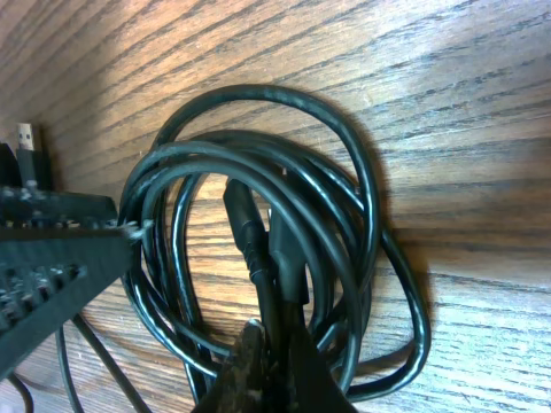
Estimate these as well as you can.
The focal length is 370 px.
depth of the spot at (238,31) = 11.2 cm
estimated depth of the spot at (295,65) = 10.6 cm
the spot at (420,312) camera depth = 10.4 cm
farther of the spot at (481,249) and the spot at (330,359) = The spot at (330,359)
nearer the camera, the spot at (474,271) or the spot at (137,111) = The spot at (474,271)
